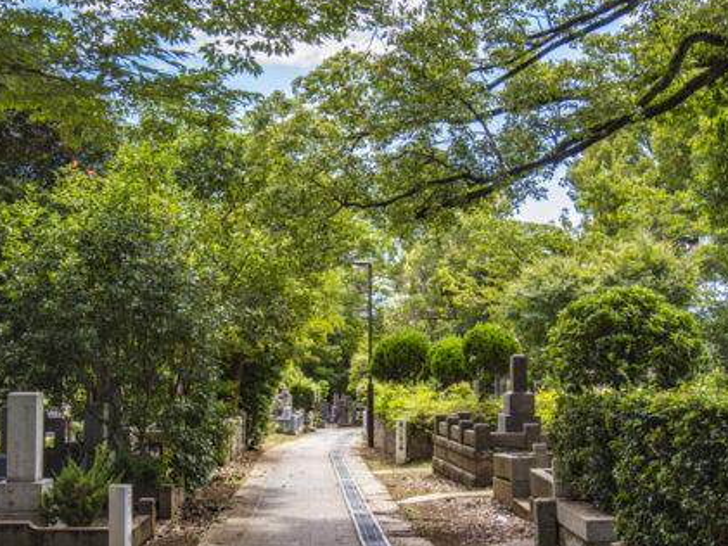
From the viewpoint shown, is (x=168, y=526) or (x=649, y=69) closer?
(x=168, y=526)

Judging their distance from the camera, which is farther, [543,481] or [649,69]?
[649,69]

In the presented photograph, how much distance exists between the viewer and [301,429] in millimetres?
44225

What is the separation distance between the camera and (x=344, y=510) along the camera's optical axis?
12.4m

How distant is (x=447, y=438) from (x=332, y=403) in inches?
1965

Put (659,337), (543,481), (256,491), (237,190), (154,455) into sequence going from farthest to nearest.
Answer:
(237,190) → (256,491) → (154,455) → (543,481) → (659,337)

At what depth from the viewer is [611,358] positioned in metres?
7.34

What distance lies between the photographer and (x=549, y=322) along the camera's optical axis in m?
22.2

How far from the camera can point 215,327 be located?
12193 millimetres

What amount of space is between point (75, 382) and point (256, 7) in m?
6.83

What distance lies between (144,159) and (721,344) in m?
23.2

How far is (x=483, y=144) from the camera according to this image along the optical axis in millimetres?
12099

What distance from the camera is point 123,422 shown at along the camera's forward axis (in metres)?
11.8

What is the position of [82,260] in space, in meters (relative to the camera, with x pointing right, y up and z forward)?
(-4.12, 0.19, 10.93)

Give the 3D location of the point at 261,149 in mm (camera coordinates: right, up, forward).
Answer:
(-1981, 2397, 14613)

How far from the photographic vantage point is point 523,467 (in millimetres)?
11095

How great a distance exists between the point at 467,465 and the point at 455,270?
32.2 meters

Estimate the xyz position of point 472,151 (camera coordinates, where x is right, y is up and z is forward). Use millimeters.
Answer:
(1745, 1956, 12188)

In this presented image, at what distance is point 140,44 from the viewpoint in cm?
661

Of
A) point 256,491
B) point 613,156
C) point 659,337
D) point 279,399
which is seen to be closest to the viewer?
point 659,337

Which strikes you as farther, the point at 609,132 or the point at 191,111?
the point at 609,132

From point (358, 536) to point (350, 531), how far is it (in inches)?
18.4

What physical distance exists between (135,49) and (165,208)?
593 centimetres
